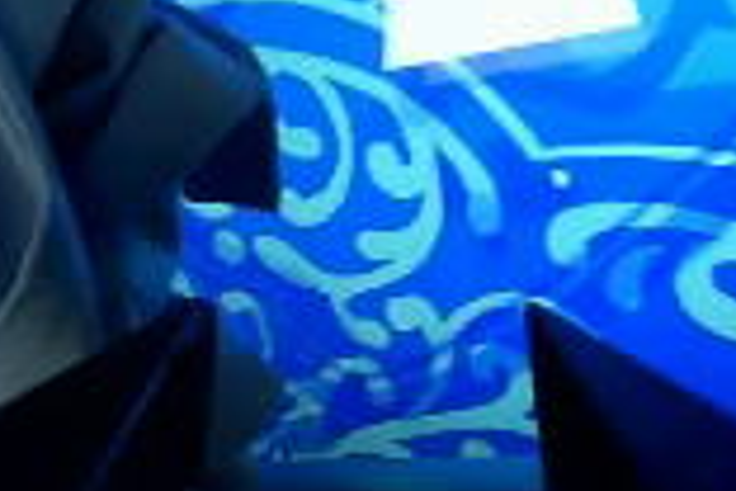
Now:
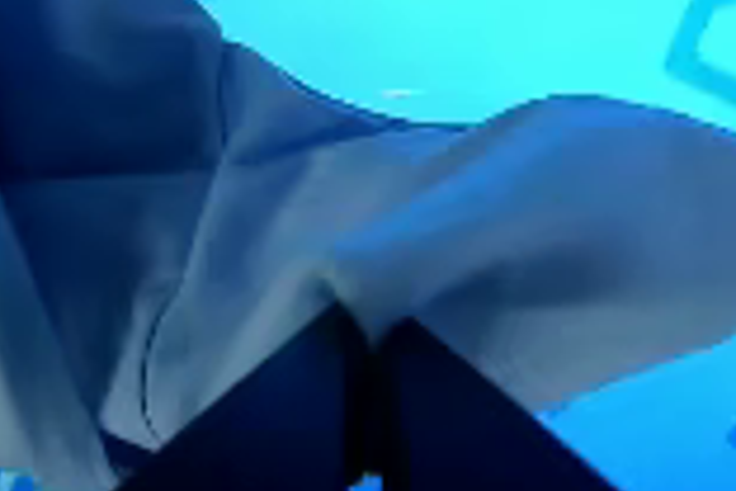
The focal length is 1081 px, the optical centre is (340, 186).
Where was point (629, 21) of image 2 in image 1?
out of view
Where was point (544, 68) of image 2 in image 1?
out of view
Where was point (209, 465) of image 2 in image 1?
on the gripper
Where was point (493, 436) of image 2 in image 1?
on the gripper
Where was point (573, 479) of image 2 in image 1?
on the gripper
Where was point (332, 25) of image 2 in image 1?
out of view
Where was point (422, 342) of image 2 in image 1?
on the gripper
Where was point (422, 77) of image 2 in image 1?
out of view
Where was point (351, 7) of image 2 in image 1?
out of view
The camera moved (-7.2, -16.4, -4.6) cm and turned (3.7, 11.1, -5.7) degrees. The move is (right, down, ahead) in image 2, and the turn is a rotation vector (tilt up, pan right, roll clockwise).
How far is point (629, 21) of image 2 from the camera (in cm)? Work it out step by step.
Same point in image 1: out of view, so can't triangulate
Depth ≈ 28.8 cm
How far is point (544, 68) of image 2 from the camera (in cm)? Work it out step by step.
Same point in image 1: out of view, so can't triangulate
Depth ≈ 29.8 cm
